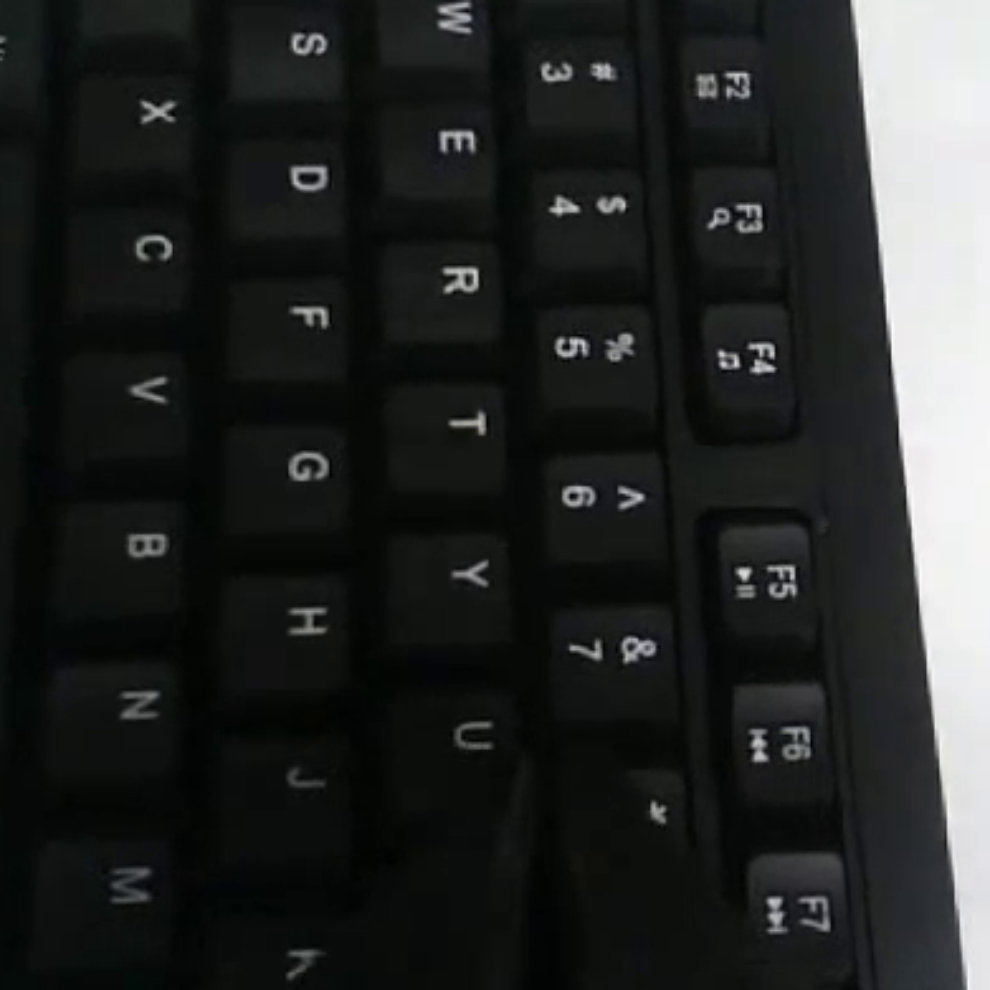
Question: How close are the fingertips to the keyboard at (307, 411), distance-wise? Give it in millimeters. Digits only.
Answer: 67

